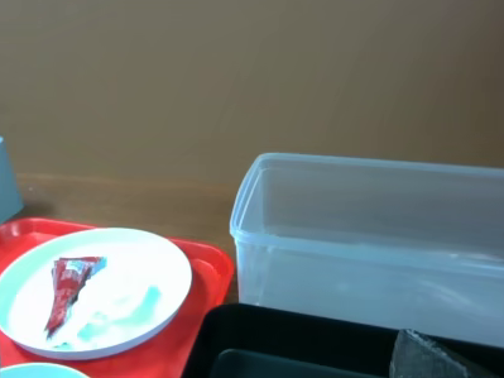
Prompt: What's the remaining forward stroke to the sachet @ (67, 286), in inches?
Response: 10.1 inches

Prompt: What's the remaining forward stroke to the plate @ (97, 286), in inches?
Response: 10.2 inches

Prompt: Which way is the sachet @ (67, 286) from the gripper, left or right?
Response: left

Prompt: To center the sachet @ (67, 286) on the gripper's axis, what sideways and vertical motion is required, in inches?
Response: 5.0 inches to the left / 6.9 inches down

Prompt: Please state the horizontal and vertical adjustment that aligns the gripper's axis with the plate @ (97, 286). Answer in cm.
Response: 9.7 centimeters to the left / 17.6 centimeters down

